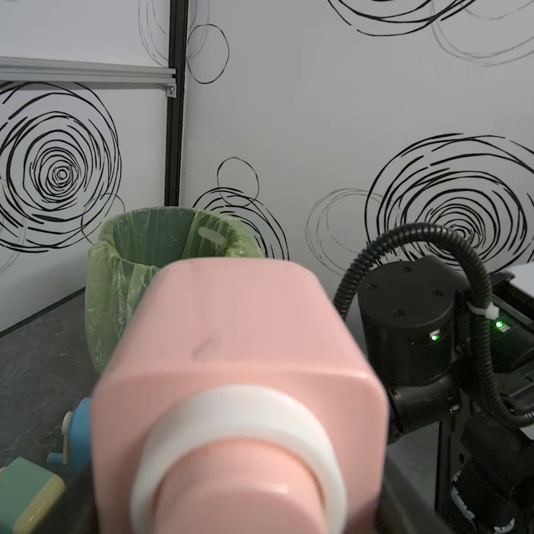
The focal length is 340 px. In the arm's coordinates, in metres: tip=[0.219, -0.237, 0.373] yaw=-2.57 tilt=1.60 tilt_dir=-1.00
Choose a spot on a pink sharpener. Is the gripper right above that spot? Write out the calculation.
Pink sharpener: at (239, 421)
Where the gripper would land: (234, 436)
Error right in the picture ~ -0.003 m
Error up in the picture ~ -0.025 m (measured parallel to the ground, though from here the point appears above the landing spot)
Picture right, in the arm's axes = (cos(yaw), sin(yaw)) = (cos(-2.57), sin(-2.57)) = (-0.841, -0.541)
Picture up, in the arm's axes = (-sin(yaw), cos(yaw)) = (0.541, -0.841)
Move = error right * picture right + error up * picture up = -0.003 * (-0.841, -0.541) + (-0.025) * (0.541, -0.841) = (-0.011, 0.023) m
Target = tip + move = (0.219, -0.237) + (-0.011, 0.023) = (0.208, -0.214) m
Length of the move = sqrt((-0.011)**2 + 0.023**2) = 0.025 m
Lined up (within 0.02 m)? 0.025 >= 0.02, so no
